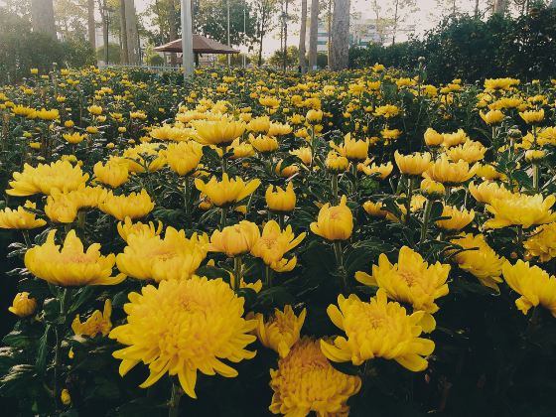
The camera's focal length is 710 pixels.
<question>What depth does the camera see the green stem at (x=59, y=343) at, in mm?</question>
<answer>637 millimetres</answer>
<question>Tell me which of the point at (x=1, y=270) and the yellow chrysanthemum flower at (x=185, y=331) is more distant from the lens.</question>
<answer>The point at (x=1, y=270)</answer>
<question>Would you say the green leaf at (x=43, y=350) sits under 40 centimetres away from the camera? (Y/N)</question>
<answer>N</answer>
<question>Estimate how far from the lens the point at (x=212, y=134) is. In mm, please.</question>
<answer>692 millimetres</answer>
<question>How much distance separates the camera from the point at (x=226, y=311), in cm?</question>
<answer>60.9 centimetres</answer>
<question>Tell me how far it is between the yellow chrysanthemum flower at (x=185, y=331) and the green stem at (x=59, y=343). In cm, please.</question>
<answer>12.2 centimetres</answer>
